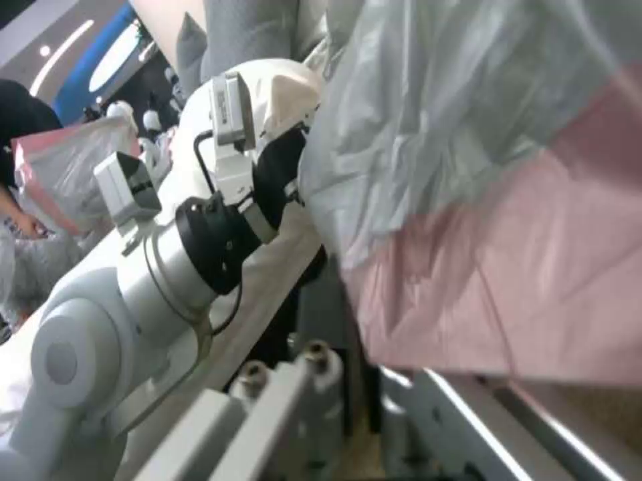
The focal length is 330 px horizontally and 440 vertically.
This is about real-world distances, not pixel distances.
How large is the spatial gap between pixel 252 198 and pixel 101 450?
189mm

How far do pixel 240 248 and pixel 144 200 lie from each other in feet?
0.28

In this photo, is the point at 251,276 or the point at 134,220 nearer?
the point at 134,220

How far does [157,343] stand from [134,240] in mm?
62

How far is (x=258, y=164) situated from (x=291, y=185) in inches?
1.16

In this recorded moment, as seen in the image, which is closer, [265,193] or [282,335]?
[265,193]

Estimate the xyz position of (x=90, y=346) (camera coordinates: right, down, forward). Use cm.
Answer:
(-15.8, 5.3, 22.0)

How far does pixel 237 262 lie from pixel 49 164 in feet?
2.20

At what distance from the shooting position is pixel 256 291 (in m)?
0.54

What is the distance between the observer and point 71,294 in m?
0.23

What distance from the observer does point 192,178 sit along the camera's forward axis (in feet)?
1.63

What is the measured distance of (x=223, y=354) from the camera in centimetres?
52.6

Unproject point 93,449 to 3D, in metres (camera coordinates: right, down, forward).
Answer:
(-0.175, 0.118, 0.246)

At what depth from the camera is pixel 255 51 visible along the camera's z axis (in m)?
0.65

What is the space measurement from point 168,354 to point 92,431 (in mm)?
66

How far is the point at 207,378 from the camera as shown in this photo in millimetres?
513

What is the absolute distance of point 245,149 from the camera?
26.2 cm

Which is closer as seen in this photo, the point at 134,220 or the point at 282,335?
the point at 134,220

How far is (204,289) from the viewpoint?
25.1cm

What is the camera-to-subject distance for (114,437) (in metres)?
0.25

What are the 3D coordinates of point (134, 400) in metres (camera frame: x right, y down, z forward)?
(-0.146, 0.092, 0.251)
